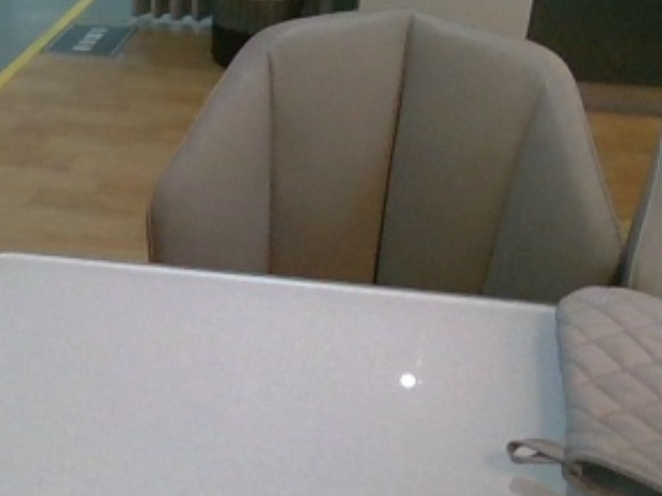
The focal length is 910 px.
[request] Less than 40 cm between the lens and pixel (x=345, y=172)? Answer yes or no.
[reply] No
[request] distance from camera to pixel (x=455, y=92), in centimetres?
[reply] It's 86.7 cm away.
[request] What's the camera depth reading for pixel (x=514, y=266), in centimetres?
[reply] I'd estimate 90.3 cm.
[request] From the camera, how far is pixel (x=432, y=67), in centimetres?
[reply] It's 86.7 cm away.
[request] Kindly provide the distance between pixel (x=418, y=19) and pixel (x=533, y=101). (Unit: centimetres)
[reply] That's roughly 13.1 cm.
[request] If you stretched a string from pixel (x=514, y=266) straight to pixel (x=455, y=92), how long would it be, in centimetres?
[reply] Approximately 17.7 cm.
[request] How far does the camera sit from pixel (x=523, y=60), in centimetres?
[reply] Roughly 85.2 cm.
